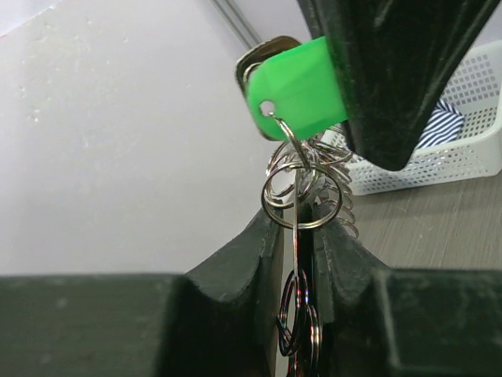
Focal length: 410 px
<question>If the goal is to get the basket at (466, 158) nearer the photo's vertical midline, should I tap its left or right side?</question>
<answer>Right</answer>
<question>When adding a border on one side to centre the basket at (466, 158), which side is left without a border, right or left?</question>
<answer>Left</answer>
